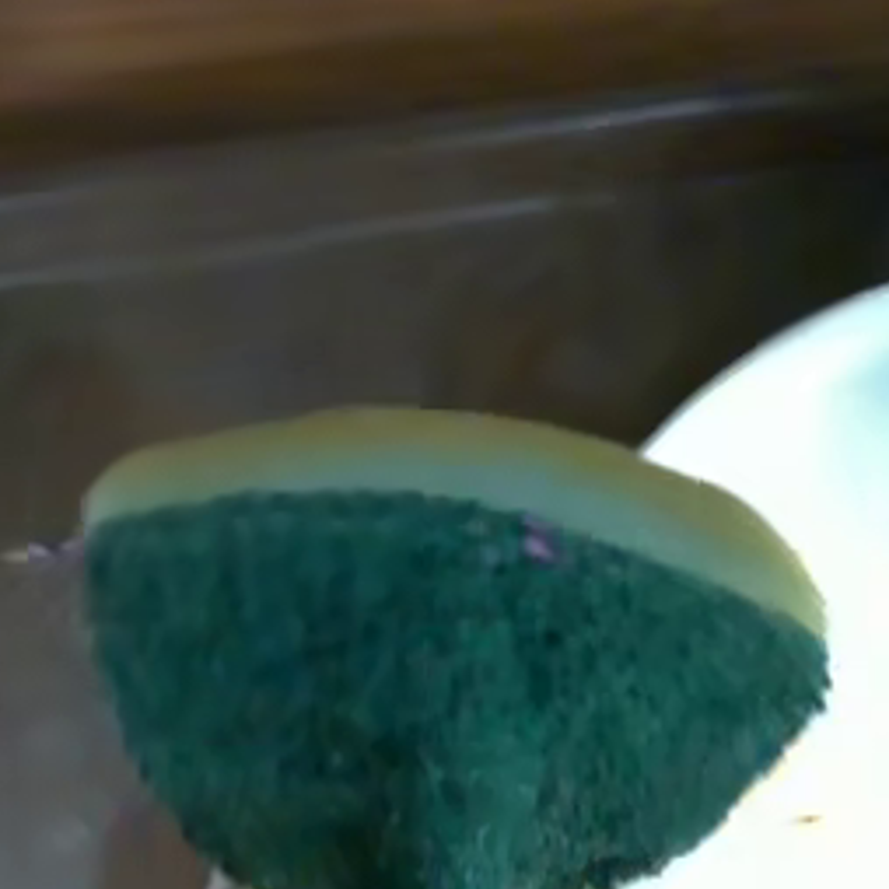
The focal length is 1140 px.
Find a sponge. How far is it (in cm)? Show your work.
Position in the image: (463, 631)
Edges: (95, 643), (696, 843)
Apparent size = √((696 - 95)² + (843 - 643)²) = 633 px
Actual size ≈ 4.8 cm
Distance from the camera = focal length · actual size / apparent size = 1140 · 4.8 / 633 = 8.6 cm
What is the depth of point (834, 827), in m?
0.227
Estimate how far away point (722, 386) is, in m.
0.205
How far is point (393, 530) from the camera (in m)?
0.078
